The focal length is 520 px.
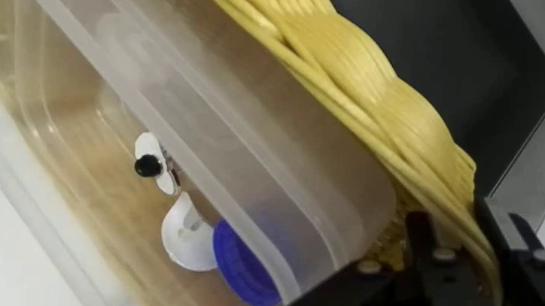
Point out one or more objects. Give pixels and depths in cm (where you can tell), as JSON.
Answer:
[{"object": "clear plastic tub", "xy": [209, 103]}, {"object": "yellow wicker basket", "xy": [353, 50]}, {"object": "silver-grey microwave", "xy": [434, 43], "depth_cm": 31.2}]

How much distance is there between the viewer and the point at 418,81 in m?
0.288

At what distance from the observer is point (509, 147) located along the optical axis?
1.030 ft

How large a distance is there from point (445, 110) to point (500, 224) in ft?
0.531

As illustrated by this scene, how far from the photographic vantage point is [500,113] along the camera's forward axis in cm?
32.4

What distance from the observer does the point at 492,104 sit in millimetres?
322

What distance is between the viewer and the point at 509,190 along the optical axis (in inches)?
11.62

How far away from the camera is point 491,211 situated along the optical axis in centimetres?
14.8

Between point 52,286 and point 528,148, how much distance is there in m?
0.321

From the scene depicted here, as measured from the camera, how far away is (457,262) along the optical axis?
121 mm

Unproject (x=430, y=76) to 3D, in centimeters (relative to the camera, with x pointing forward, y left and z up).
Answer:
(29.7, -9.3, 4.5)

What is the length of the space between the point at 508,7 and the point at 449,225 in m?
0.316

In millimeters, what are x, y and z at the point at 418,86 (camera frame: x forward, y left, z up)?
(286, -83, 38)

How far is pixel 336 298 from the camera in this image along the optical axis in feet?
0.367
